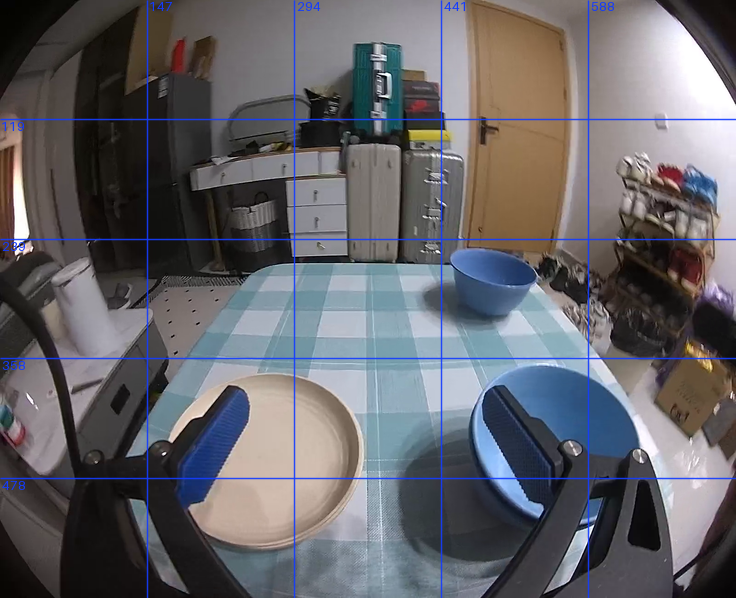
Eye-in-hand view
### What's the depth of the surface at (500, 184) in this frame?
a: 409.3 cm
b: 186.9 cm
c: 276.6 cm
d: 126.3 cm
b: 186.9 cm

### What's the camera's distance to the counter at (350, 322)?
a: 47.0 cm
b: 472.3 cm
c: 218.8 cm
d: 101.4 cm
a: 47.0 cm

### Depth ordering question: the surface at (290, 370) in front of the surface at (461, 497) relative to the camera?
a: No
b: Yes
a: No

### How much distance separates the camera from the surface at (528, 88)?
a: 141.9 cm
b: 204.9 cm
a: 141.9 cm

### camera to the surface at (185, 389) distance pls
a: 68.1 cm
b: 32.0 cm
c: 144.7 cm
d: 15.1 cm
b: 32.0 cm

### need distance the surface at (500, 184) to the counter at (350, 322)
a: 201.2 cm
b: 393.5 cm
a: 201.2 cm

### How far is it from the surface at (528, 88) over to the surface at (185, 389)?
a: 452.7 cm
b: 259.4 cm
b: 259.4 cm

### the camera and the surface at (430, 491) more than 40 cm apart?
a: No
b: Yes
a: No

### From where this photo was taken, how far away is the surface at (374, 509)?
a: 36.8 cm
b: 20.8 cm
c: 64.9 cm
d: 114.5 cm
b: 20.8 cm

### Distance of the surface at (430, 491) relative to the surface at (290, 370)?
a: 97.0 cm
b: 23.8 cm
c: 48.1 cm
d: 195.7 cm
b: 23.8 cm

